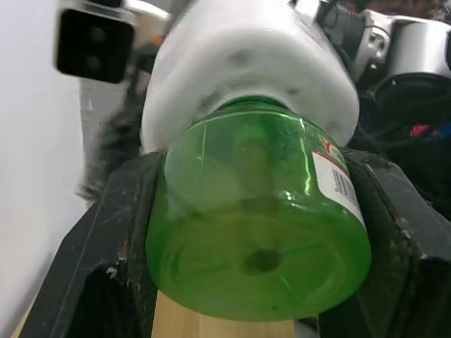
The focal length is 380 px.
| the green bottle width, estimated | 40 millimeters |
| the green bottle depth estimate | 67 millimeters |
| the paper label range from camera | 70 millimeters |
